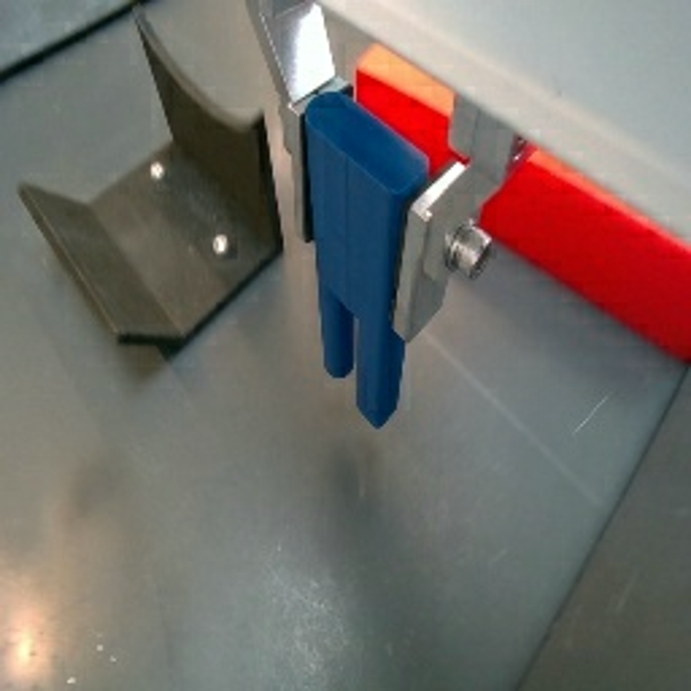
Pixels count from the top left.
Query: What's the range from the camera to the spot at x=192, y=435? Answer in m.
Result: 0.222 metres
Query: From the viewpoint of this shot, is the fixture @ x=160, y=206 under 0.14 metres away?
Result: no
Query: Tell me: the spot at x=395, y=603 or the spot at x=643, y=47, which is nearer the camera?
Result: the spot at x=643, y=47
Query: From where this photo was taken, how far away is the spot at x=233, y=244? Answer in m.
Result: 0.267 metres
